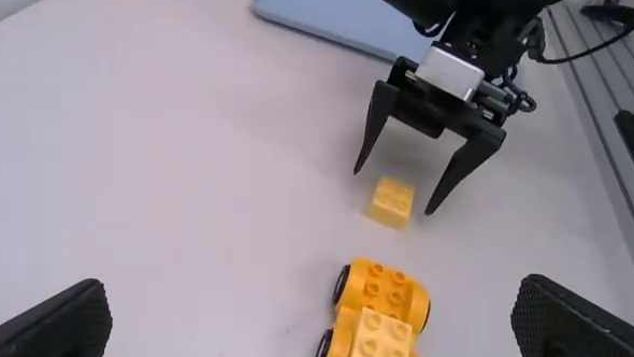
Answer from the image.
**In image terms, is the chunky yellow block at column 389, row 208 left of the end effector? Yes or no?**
No

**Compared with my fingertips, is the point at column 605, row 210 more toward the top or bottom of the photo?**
Top

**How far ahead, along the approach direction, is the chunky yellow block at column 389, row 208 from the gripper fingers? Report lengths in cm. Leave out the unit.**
21.4

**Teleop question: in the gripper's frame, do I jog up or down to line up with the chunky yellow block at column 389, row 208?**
down

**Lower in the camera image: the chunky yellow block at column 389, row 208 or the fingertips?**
The fingertips

